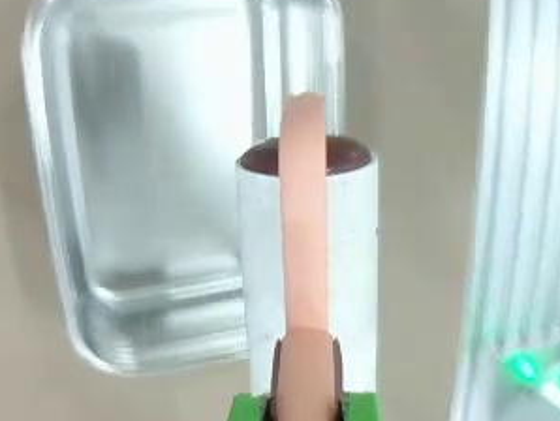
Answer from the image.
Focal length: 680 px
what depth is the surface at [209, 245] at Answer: 36.2 centimeters
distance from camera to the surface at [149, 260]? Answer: 35.3 centimeters
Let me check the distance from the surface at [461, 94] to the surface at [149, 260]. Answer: 19.6 centimeters
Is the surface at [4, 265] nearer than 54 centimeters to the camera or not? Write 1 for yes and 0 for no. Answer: 1
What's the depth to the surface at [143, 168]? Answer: 33.6 centimeters
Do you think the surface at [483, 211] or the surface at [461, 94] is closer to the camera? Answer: the surface at [461, 94]
